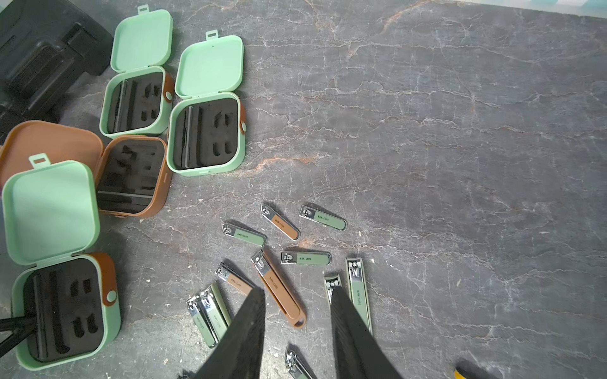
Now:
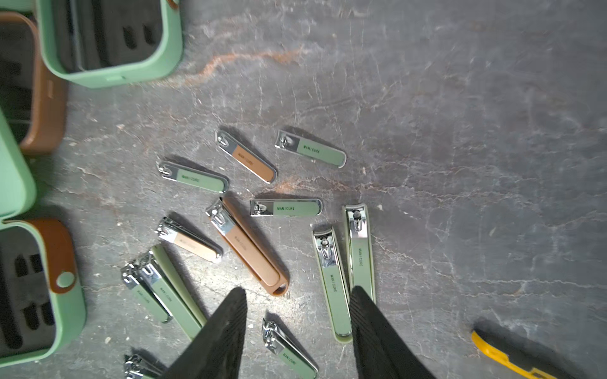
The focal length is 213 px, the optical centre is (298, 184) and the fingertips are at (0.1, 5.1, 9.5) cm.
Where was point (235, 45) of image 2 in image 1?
[276, 153]
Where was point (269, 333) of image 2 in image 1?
[290, 360]
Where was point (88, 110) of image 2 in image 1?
[182, 189]
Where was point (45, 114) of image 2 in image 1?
[159, 192]
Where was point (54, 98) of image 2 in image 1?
[165, 182]
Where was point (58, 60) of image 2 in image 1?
[173, 161]
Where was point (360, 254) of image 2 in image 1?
[358, 295]
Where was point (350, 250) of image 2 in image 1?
[350, 292]
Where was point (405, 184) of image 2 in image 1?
[389, 244]
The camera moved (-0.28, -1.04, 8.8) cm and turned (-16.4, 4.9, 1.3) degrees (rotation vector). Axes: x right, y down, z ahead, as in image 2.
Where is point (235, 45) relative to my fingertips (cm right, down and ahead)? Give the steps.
In image 1: (276, 153)
Lens distortion: small, but non-square pixels can throw off triangulation
Depth ≈ 18.2 cm
Right of the camera ≈ -5.4 cm
Down from the camera ≈ -11.1 cm
From the fingertips = (right, down, depth) - fingertips = (-5.4, -11.1, 18.2) - (0.1, 5.1, 9.5) = (-5.5, -16.2, 8.7) cm
Between the fingers? no
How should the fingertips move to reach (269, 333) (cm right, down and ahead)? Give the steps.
In image 1: (290, 360)
Lens distortion: small
Without the rotation = (290, 360) rotated by (16.4, -4.9, -1.3) degrees = (277, 276)
Disparity in y = 276 - 333 = -57 px
Pixels from centre = 276 - 184 = 92 px
Depth = (focal length * move down - pixels from centre * move ahead) / disparity = (213 * (-1.04) - 92 * 8.8) / (-57) = (-221.52 - 809.6) / (-57) = -1031.12 / (-57) = 18.1 cm
Right of the camera ≈ -2.5 cm
Down from the camera ≈ 11.9 cm
From the fingertips = (right, down, depth) - fingertips = (-2.5, 11.9, 18.1) - (0.1, 5.1, 9.5) = (-2.6, 6.8, 8.6) cm
Between the fingers? no
